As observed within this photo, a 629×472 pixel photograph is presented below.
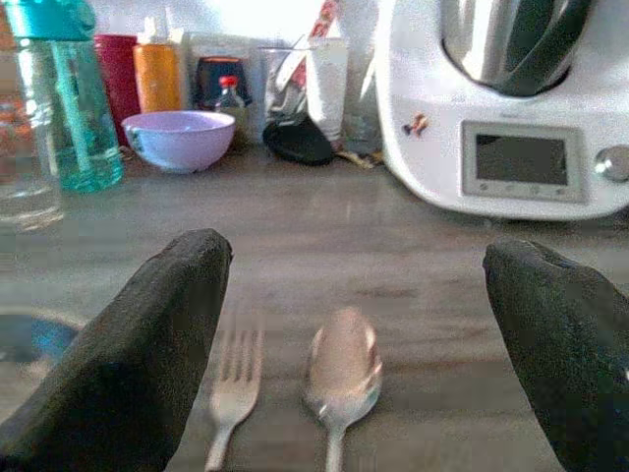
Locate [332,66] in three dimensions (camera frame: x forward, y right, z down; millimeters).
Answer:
(587, 25, -241)

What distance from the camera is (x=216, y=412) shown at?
0.191 metres

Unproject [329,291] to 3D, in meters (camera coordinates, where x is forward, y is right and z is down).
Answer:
(0.290, 0.010, 0.044)

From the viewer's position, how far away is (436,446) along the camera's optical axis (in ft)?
0.596

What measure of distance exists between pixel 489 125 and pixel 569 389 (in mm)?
401

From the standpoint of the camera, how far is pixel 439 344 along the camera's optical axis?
0.243 metres

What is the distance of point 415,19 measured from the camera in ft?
1.529

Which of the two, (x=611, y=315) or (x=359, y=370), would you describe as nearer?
(x=611, y=315)

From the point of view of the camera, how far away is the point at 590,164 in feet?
1.311

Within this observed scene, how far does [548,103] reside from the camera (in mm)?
424

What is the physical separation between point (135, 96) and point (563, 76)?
557 mm

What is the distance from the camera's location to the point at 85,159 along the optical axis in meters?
0.426

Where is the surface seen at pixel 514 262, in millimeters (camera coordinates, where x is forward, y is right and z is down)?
(90, 45, 7)

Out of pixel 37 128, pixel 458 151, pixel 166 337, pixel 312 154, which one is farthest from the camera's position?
pixel 312 154

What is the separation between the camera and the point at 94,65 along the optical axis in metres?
0.412

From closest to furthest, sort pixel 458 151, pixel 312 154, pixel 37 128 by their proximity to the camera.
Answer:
pixel 37 128 → pixel 458 151 → pixel 312 154

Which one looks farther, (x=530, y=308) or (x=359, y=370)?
(x=359, y=370)

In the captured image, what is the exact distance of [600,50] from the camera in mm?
441

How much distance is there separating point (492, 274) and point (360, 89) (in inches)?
22.46

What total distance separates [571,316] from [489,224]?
37.2 cm

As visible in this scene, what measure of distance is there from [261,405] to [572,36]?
1.261 feet

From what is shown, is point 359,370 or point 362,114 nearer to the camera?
point 359,370

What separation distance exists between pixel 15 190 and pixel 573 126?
1.774 feet
